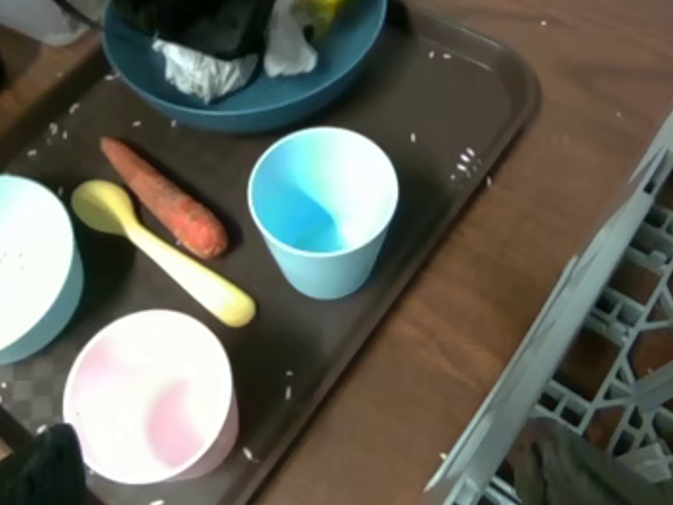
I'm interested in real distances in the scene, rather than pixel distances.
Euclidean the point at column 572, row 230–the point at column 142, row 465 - 0.287 m.
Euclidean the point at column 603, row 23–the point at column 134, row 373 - 0.416 m.
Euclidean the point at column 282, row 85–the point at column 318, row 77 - 0.026 m.
